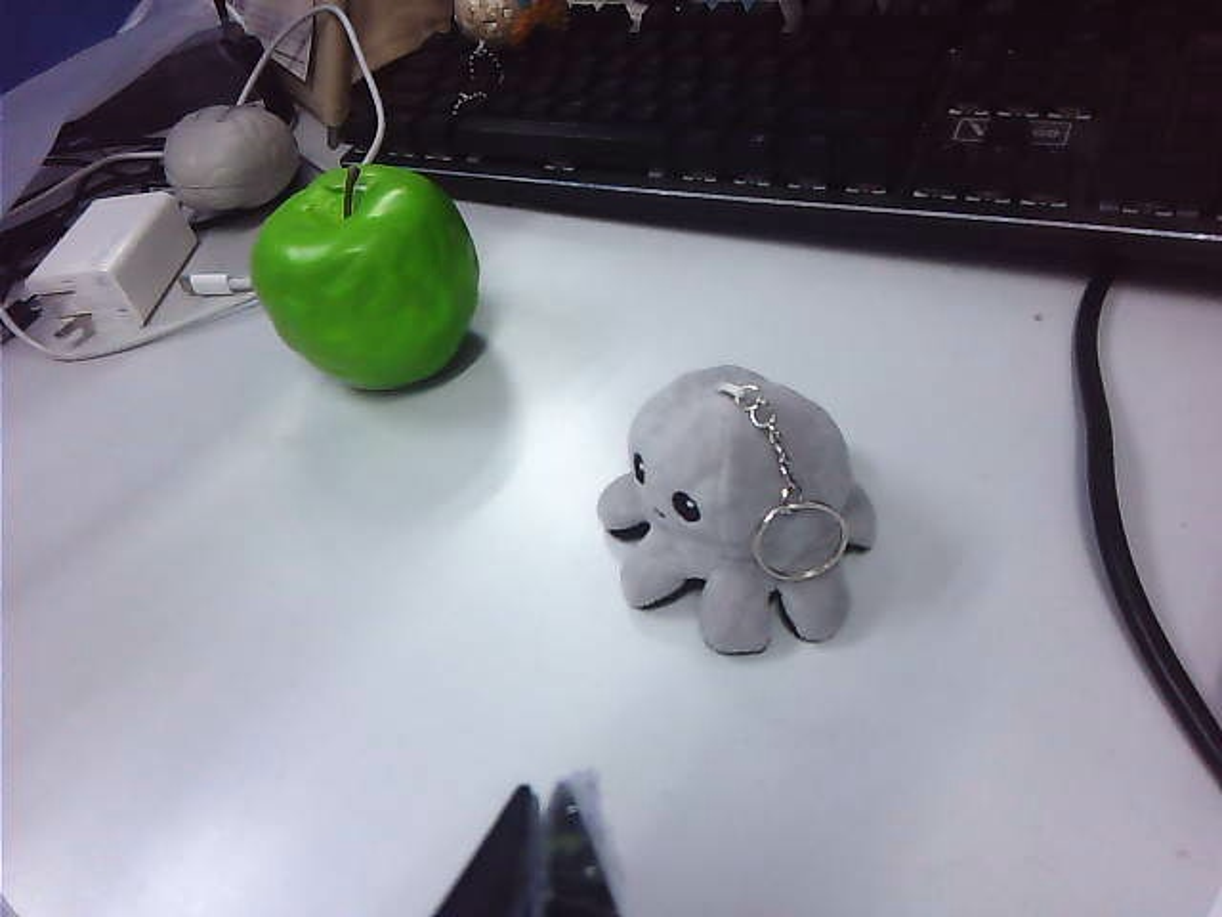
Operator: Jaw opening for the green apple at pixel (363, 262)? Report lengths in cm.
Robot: about 7.7 centimetres
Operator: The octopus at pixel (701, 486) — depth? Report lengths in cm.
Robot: about 22.7 centimetres
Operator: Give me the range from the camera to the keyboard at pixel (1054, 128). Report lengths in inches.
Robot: about 13.0 inches
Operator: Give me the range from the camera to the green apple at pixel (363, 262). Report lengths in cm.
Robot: about 29.7 centimetres
